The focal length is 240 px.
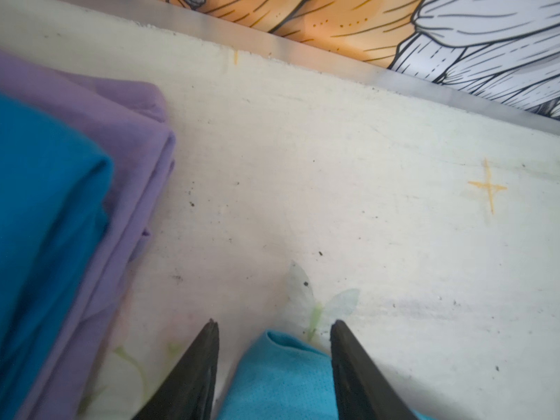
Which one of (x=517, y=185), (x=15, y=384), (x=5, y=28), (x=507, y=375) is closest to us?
(x=15, y=384)

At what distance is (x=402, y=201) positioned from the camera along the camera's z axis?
0.467 feet

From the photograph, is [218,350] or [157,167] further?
[218,350]

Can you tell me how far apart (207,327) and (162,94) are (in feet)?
0.332

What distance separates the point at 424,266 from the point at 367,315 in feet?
0.149

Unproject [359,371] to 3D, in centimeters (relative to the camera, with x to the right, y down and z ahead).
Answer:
(2.3, 4.3, 7.0)

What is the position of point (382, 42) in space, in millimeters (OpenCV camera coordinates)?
(70, -108, 160)

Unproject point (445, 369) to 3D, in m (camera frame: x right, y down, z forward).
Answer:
(0.090, 0.081, 0.133)

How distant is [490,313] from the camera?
147 mm

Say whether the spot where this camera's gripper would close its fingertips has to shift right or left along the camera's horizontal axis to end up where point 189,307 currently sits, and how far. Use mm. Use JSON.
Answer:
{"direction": "left", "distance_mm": 37}

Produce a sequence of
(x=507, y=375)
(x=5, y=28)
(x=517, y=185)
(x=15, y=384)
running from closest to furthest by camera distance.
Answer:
1. (x=15, y=384)
2. (x=5, y=28)
3. (x=507, y=375)
4. (x=517, y=185)

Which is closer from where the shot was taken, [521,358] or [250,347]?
[250,347]

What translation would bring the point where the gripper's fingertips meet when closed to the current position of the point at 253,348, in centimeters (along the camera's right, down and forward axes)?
(-0.9, 0.9, 1.0)

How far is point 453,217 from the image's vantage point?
15.1 centimetres

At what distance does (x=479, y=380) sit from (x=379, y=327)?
70mm

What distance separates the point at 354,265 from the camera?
0.416ft

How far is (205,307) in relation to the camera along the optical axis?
0.104 m

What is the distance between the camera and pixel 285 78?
13.3 cm

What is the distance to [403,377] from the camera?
125mm

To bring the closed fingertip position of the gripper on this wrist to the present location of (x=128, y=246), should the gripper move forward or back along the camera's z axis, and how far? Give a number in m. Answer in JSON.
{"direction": "back", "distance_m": 0.019}

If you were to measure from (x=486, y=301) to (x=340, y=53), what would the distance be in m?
0.181

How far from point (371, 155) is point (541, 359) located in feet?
0.527

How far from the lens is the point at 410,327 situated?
13.1 centimetres

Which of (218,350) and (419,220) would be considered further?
(419,220)

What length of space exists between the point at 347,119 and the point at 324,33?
0.064 metres

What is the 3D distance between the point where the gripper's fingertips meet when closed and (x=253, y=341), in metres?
0.017

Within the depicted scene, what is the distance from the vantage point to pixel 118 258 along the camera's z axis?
0.075 m
